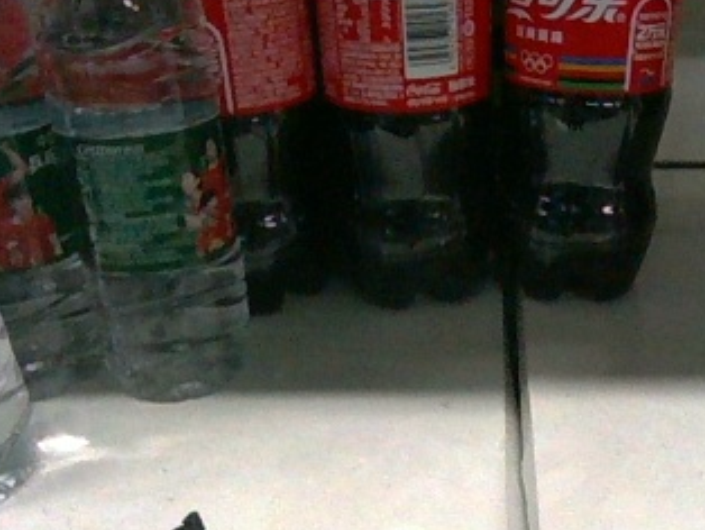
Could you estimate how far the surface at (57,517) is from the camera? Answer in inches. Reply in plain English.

Maybe 13.0 inches.

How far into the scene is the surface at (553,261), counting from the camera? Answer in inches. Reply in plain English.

It's about 16.7 inches away.

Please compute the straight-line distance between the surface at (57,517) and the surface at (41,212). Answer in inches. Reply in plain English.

They're about 4.7 inches apart.

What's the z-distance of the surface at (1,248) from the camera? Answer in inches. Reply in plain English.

Estimated at 14.6 inches.

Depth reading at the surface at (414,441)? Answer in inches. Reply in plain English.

Around 14.1 inches.

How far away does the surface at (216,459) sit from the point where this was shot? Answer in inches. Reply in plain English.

It's 14.0 inches away.

